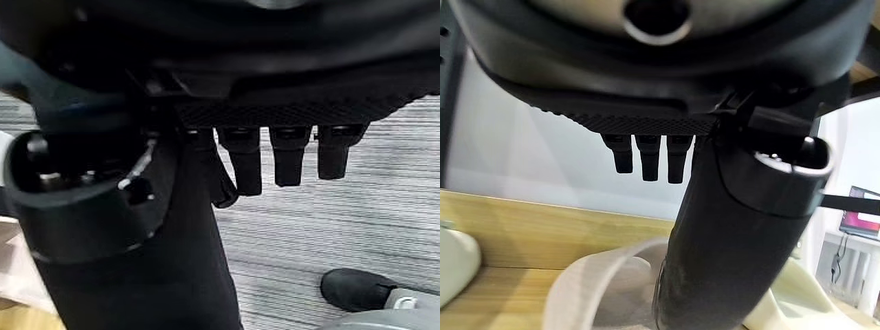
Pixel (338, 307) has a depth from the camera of 54 cm.
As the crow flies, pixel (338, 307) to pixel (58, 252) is 57 cm.
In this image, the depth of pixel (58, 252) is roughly 6 cm.
